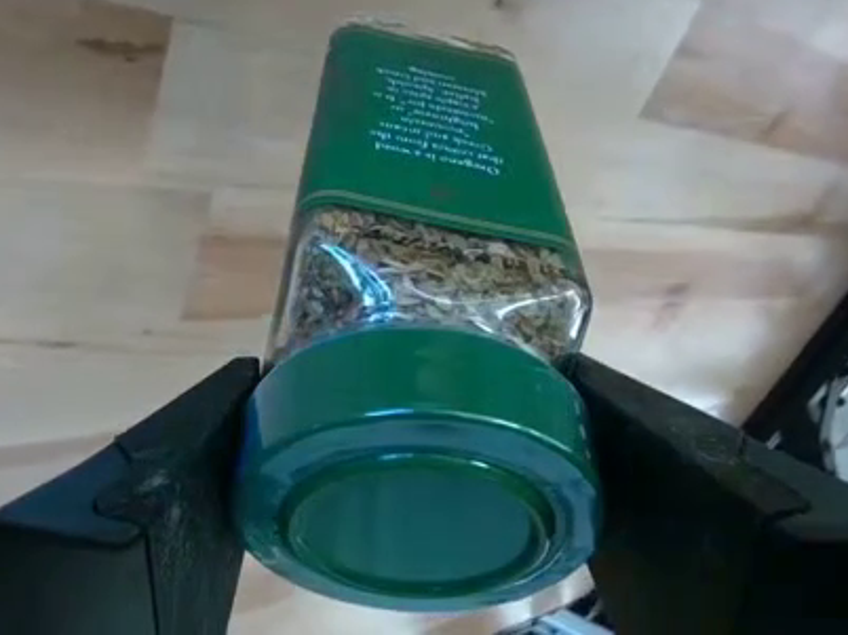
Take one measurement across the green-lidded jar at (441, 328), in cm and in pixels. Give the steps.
True span ≈ 4.1 cm
Endpoints: (276, 299), (573, 351)
Apparent span = √((573 - 276)² + (351 - 299)²) = 302 px
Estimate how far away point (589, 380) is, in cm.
8.8
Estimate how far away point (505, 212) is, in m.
0.098
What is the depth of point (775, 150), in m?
0.314
